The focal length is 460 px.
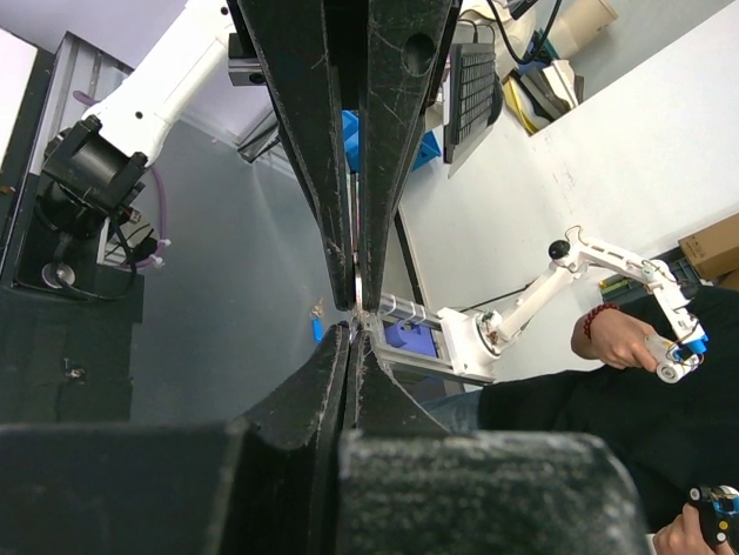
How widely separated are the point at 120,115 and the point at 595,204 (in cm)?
217.5

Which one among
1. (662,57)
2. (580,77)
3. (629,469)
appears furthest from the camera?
(580,77)

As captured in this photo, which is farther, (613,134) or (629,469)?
(613,134)

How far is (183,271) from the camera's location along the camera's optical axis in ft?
1.964

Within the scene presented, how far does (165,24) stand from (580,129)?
2.164m

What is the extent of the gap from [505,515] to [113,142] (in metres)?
0.476

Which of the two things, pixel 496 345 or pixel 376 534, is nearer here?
pixel 376 534

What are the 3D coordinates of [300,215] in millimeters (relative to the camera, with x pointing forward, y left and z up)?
(846, 127, 112)

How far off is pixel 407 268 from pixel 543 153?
3.182 ft

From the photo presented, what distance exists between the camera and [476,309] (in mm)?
2428

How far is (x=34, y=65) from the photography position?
1.873 ft

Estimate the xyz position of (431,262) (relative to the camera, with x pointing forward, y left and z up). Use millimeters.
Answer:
(2686, -360, 84)

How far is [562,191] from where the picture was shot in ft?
7.476

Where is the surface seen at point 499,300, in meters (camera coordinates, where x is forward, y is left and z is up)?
(2.352, -0.663, -0.117)

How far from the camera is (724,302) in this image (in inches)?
38.23

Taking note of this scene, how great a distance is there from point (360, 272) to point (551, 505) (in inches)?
4.58

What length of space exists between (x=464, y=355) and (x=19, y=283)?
76.2cm

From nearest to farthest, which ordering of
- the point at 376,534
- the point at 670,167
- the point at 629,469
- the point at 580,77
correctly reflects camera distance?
the point at 376,534
the point at 629,469
the point at 670,167
the point at 580,77

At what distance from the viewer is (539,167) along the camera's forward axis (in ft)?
7.840

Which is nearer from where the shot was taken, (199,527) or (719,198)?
(199,527)

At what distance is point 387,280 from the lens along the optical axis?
2.528m

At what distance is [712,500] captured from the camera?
72.2 centimetres

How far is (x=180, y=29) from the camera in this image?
40.1 cm
